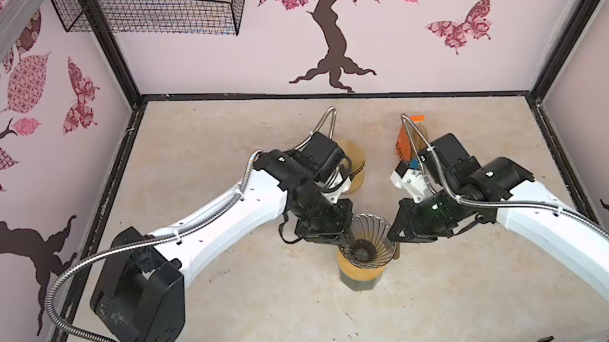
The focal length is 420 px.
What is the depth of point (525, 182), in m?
0.560
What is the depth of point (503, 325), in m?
0.841
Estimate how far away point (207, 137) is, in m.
1.146
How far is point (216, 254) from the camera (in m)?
0.512
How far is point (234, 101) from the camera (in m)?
1.245
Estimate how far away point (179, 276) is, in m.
0.433
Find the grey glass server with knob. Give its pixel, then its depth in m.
(358, 285), 0.859 m
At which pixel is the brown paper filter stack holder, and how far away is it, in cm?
(408, 144), 101.3 cm
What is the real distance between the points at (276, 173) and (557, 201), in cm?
36.3
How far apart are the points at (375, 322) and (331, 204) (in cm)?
29.8
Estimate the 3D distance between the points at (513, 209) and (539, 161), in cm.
64.7
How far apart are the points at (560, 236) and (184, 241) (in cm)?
43.2
